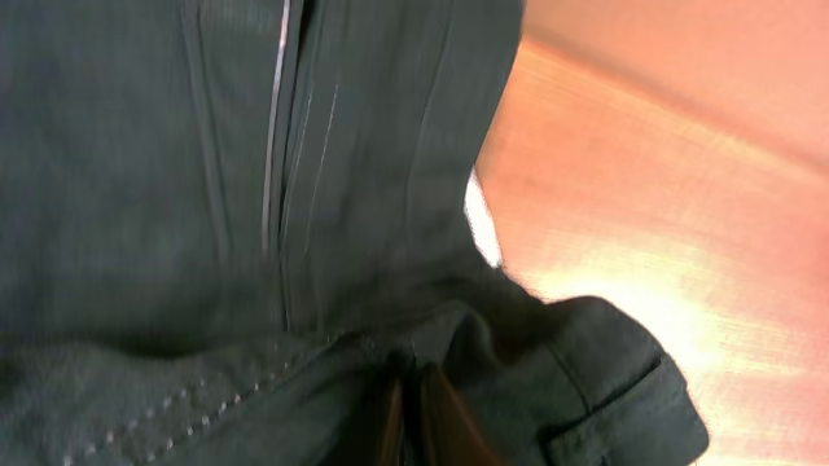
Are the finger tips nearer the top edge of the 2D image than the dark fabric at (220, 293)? No.
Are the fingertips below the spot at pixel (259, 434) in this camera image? No.
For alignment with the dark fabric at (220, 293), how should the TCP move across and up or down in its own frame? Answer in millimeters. The sideways and vertical offset from the gripper's axis to the dark fabric at (220, 293) is 78 millimetres to the left and 24 millimetres down.
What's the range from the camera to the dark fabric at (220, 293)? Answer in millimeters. 170 millimetres, roughly.
